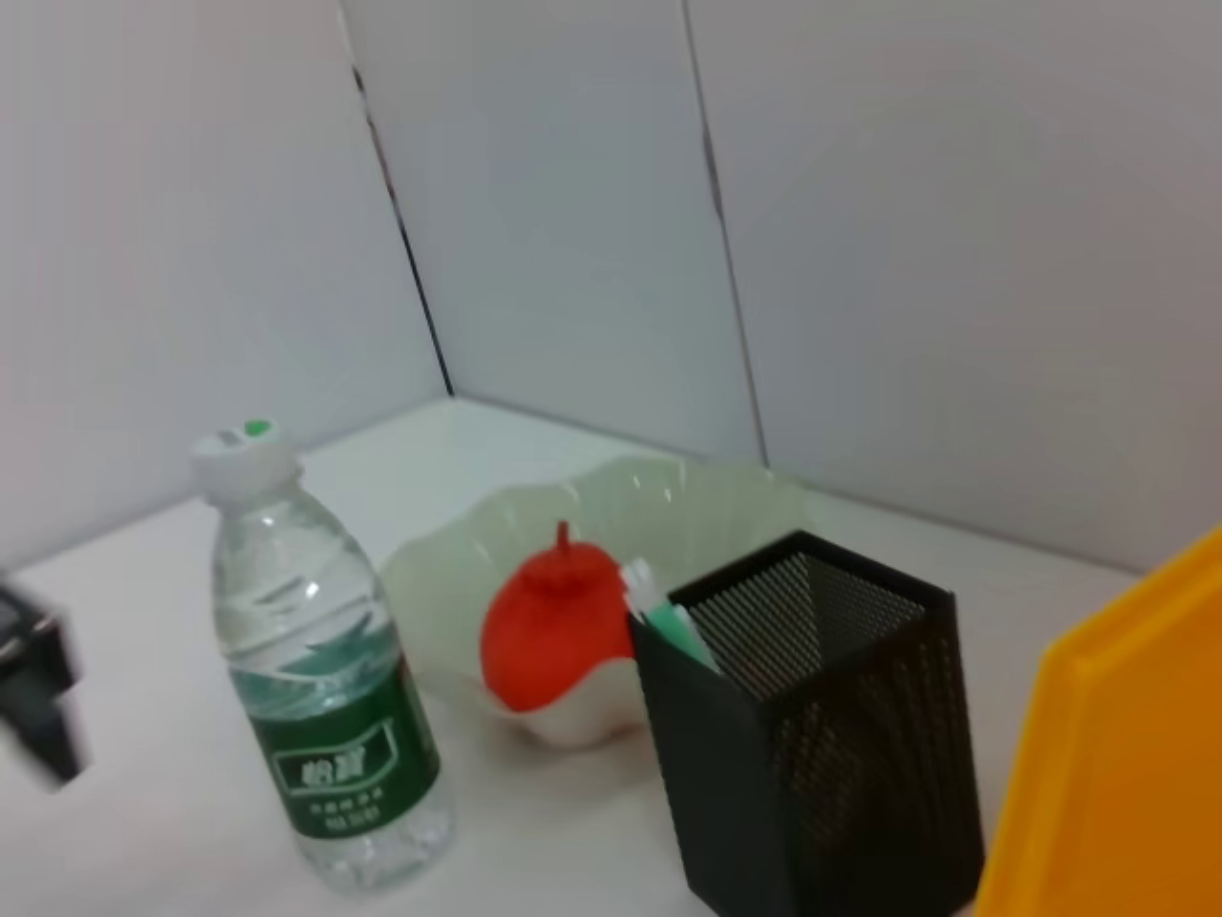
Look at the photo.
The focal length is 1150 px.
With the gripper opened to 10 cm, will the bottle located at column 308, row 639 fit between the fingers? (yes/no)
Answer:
yes
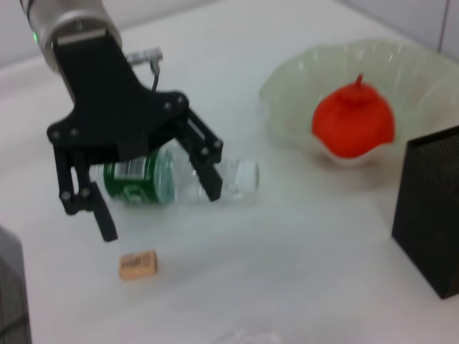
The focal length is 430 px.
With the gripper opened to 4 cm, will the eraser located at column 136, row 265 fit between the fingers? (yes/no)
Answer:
yes
